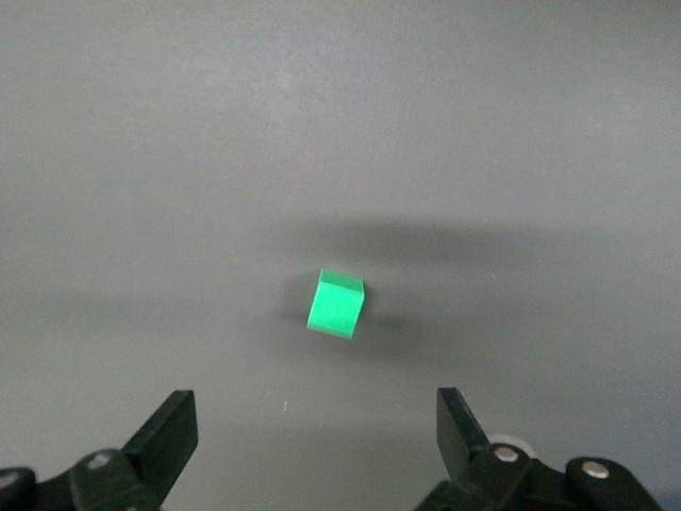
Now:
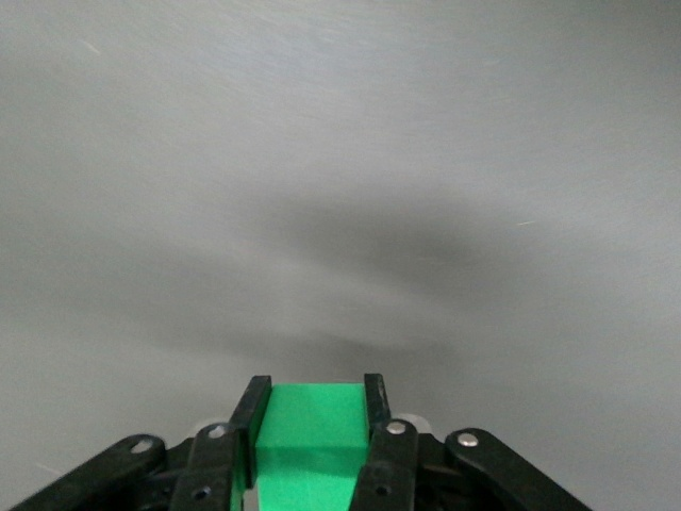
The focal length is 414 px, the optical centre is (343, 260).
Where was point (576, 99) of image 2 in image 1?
[610, 37]
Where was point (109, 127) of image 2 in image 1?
[298, 134]
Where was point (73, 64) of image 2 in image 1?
[272, 98]
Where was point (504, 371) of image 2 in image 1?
[602, 245]
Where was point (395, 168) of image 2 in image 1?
[496, 115]
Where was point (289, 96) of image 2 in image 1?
[417, 84]
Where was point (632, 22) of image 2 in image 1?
out of view
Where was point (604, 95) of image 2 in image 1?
[630, 28]
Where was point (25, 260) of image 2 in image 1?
[248, 244]
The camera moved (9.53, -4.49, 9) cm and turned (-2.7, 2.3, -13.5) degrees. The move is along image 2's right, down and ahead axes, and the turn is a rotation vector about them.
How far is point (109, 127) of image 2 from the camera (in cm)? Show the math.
Same point in image 1: (298, 134)
Lens distortion: small
With the camera's turn undone = (298, 134) rotated by (2.7, -2.3, 13.5) degrees = (314, 103)
Parallax in x = 314 − 109 = 205 px
Pixels from centre = 314 − 343 = -29 px
Depth = (focal length × move right − pixels from centre × move ahead) / parallax = (414 × 9.53 − (-29) × 9) / 205 = (3945.42 − (-261)) / 205 = 4206.42 / 205 = 20.5 cm
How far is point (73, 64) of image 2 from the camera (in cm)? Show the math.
Same point in image 1: (272, 98)
Lens distortion: small
With the camera's turn undone = (272, 98) rotated by (2.7, -2.3, 13.5) degrees = (297, 60)
Parallax in x = 297 − 73 = 224 px
Pixels from centre = 297 − 343 = -46 px
Depth = (focal length × move right − pixels from centre × move ahead) / parallax = (414 × 9.53 − (-46) × 9) / 224 = (3945.42 − (-414)) / 224 = 4359.42 / 224 = 19.5 cm
